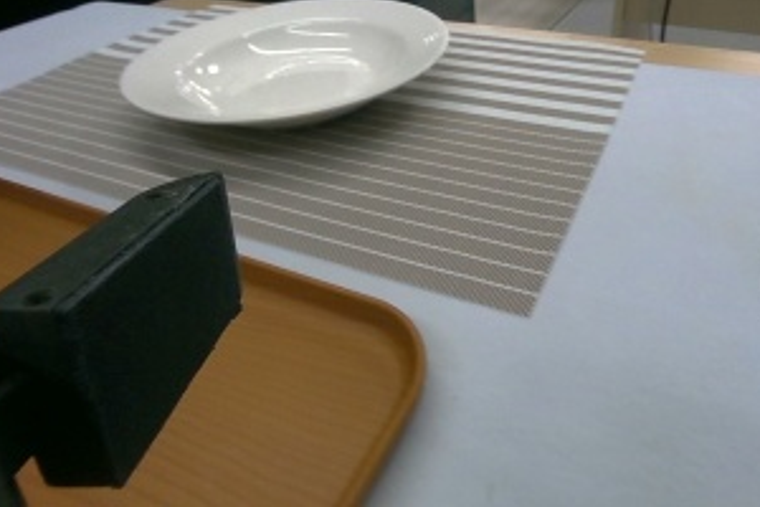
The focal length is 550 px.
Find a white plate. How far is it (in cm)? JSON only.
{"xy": [282, 64], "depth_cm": 41.9}
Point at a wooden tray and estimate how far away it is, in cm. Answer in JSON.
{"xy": [295, 411], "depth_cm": 18.1}
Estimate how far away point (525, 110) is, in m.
0.358
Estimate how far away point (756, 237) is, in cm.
24.8
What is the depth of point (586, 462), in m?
0.170
